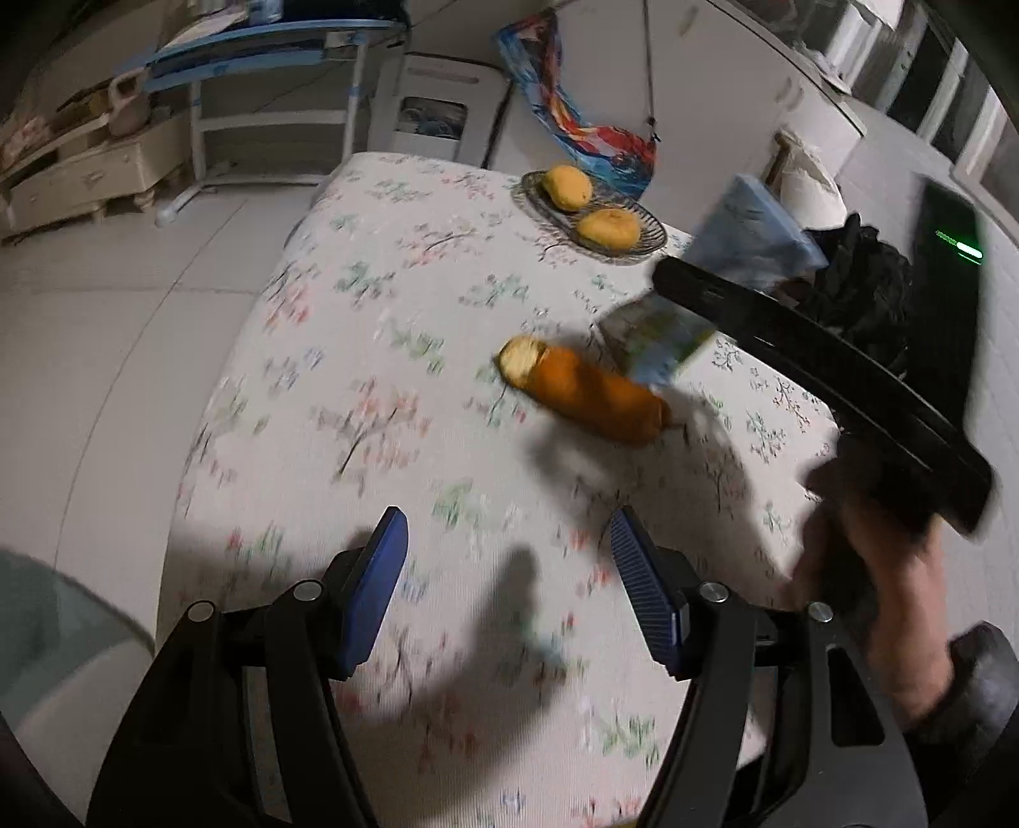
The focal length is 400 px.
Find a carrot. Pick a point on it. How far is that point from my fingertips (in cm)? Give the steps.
Where the fingertips would meet: at (506, 518), depth ≈ 13.1 cm
Carrot: at (590, 392), depth ≈ 19.6 cm
Forward = object depth − fingertip depth = 19.6 − 13.1 = 6.5 cm
Right of the fingertips ≈ 4.2 cm
Down from the fingertips ≈ -4.6 cm
Distance = √(forward² + right² + down²) = √(6.5² + 4.2² + (-4.6)²) = 9.0 cm
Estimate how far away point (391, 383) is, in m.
0.187
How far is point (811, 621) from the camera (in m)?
0.054
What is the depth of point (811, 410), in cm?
29.4
